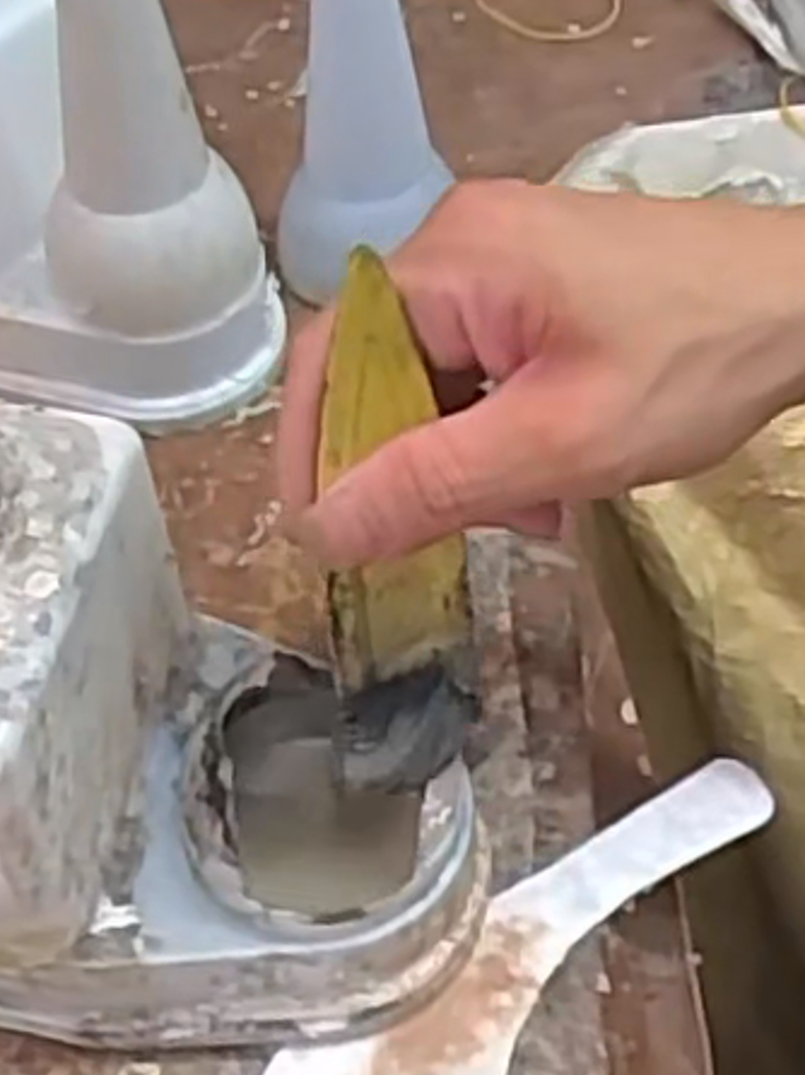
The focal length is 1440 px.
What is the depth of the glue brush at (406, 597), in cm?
30.7
